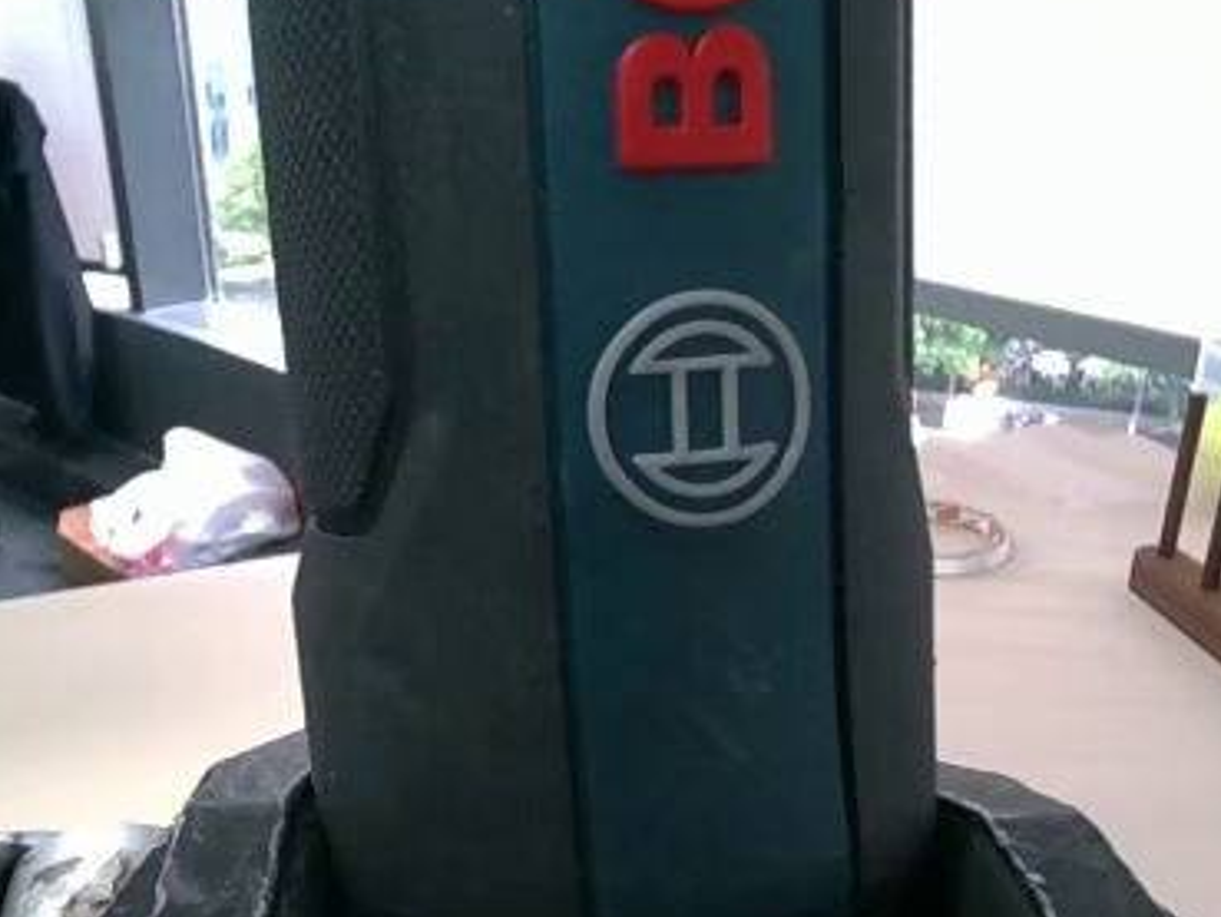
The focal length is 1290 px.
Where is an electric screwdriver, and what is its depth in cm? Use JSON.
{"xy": [587, 84], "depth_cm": 6.1}
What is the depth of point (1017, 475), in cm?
74.3
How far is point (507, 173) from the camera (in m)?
0.06
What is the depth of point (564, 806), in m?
0.07
